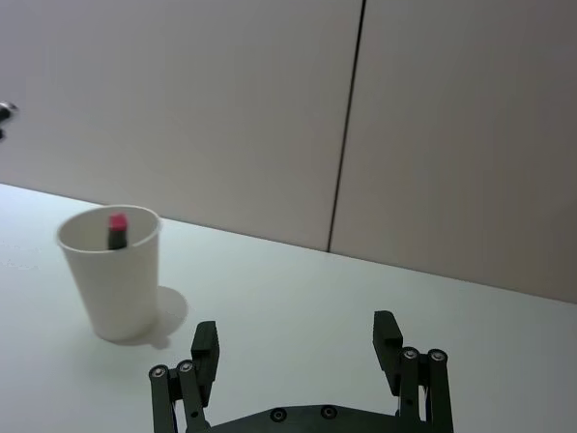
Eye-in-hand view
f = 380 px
What distance is the surface at (12, 209) from the camera at? Answer: around 22 inches
Now find how far the surface at (374, 80) is from the surface at (314, 415). Answer: around 15 inches
How much extra distance from the camera does the surface at (374, 80) have compared with the surface at (314, 415)? Answer: around 12 inches
Does the surface at (33, 366) or the surface at (197, 255) sit farther from the camera? Answer: the surface at (197, 255)
Camera distance of the surface at (161, 102)? Answer: around 20 inches
